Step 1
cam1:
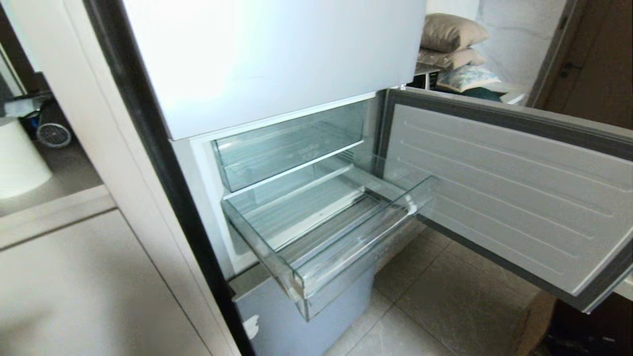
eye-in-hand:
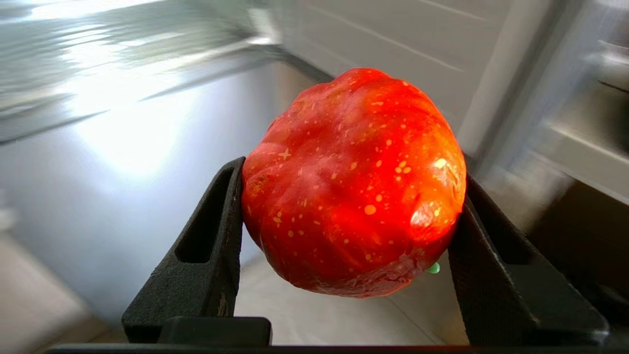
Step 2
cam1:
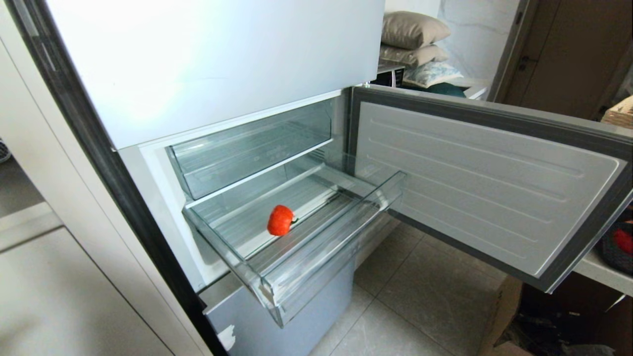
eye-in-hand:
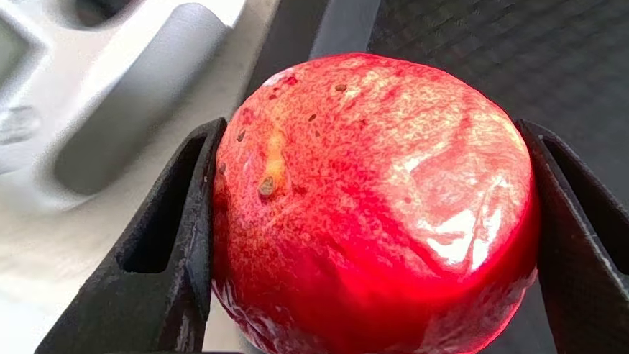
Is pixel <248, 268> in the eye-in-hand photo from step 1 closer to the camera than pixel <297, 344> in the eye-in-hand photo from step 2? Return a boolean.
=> False
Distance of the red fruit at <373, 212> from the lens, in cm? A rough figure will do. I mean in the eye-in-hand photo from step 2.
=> 8cm
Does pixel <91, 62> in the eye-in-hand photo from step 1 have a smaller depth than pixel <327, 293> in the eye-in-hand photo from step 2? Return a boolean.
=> False
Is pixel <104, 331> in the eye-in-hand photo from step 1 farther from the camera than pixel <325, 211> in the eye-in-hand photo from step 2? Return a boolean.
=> True
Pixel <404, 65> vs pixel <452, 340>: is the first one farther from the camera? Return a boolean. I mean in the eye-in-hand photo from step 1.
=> False
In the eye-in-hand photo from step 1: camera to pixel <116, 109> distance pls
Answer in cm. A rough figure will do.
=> 56cm
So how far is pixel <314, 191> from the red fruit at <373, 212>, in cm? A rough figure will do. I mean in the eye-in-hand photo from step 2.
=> 1cm
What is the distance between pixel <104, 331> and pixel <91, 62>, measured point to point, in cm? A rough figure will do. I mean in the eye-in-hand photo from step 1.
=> 92cm
